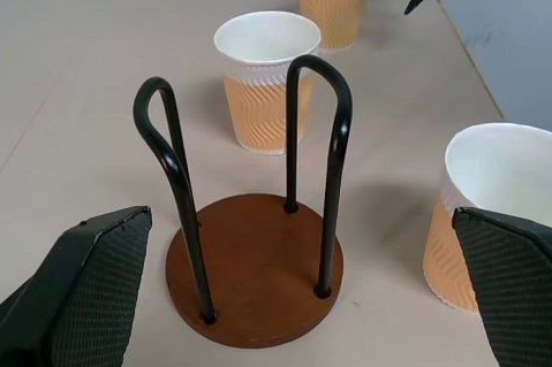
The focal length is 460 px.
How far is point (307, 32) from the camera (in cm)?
31.1
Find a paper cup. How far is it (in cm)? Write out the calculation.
Pixel: (258, 44)
Edges: (235, 135), (276, 11)
Apparent size = sqrt((276 - 235)**2 + (135 - 11)**2) = 131 px
True size ~ 9.3 cm
Distance from the camera = focal length * true size / apparent size = 460 * 9.3 / 131 = 32.7 cm
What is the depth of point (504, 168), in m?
0.239
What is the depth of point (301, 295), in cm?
24.7
